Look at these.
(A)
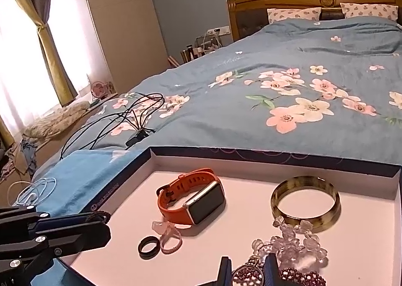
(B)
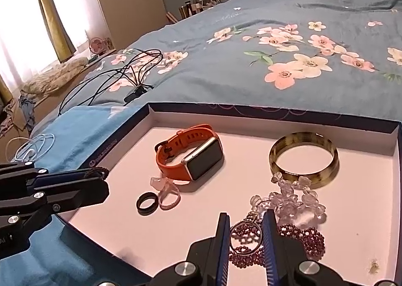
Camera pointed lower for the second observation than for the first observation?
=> yes
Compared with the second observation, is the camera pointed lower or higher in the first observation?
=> higher
